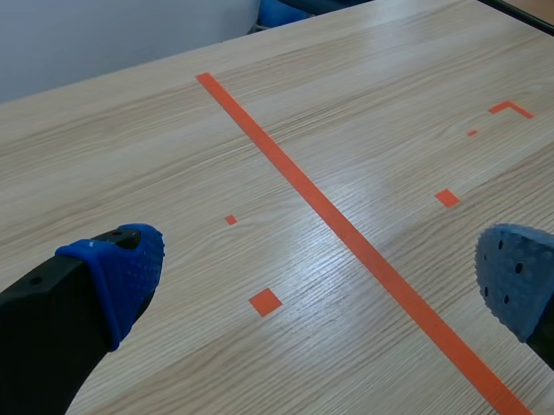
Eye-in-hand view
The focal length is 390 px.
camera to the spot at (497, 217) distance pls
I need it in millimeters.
Around 377mm.
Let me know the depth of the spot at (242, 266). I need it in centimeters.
Around 33.7cm.
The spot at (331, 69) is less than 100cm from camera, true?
Yes.
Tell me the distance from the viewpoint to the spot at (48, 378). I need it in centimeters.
Around 7.5cm.
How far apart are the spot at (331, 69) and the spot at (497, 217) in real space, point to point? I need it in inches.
Around 11.7in.
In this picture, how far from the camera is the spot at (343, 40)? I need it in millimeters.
Around 597mm.
